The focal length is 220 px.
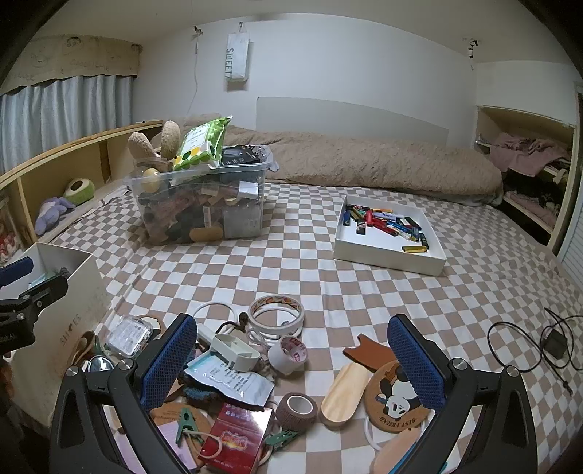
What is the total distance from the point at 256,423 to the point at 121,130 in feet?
3.866

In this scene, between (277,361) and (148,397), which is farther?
(277,361)

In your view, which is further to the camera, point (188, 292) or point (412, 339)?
point (188, 292)

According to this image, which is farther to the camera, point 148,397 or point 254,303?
point 254,303

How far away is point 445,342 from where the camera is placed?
0.290 metres

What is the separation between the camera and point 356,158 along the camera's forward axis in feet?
2.890

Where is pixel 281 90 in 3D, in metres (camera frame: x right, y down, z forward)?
(-0.067, -0.866, 0.996)

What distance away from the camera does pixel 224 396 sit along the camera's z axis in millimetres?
202

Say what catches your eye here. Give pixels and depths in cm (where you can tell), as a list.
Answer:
- big tape ring (276, 310)
- small tape roll (287, 352)
- bandage roll (297, 406): 20.5 cm
- charger (547, 343)
- white sachet (229, 381): 21.4 cm
- panda coaster (399, 395): 20.9 cm

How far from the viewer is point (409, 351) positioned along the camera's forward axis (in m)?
0.083

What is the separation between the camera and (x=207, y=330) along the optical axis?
291mm

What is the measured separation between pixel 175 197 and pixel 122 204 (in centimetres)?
47.3

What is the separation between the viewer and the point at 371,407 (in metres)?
0.205

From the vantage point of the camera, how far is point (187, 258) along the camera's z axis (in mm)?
485

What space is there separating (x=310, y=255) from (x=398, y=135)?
1049mm

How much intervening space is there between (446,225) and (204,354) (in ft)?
2.731

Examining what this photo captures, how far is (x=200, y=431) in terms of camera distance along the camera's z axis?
171 millimetres

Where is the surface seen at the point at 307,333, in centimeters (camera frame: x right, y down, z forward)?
(2.1, 12.5, 32.3)
